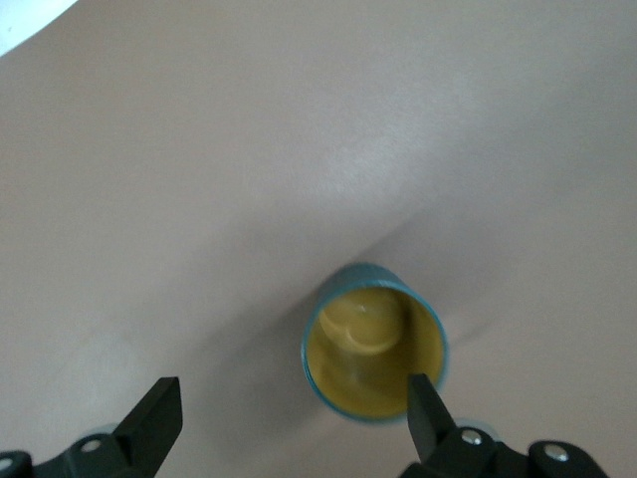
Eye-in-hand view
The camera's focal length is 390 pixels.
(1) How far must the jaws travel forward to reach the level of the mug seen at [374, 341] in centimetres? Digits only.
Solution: 14.2
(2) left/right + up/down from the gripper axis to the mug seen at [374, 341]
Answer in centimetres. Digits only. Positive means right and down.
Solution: +5.5, +3.8
